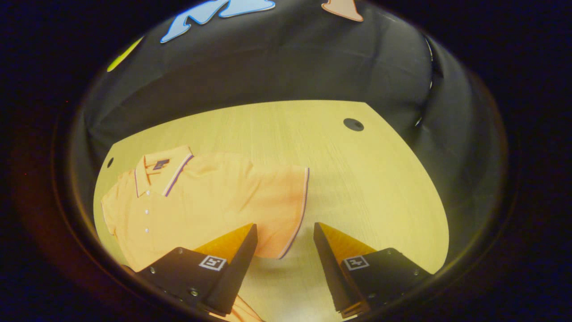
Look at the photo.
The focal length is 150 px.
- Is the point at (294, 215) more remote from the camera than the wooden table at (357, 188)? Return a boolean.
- False
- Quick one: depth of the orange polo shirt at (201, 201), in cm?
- It's about 19.6 centimeters away.
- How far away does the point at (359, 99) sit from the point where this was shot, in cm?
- It's about 43.6 centimeters away.
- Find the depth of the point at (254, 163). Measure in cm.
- 25.4 centimeters.
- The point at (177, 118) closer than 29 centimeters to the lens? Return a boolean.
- False
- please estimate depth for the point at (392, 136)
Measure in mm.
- It's about 319 millimeters away.
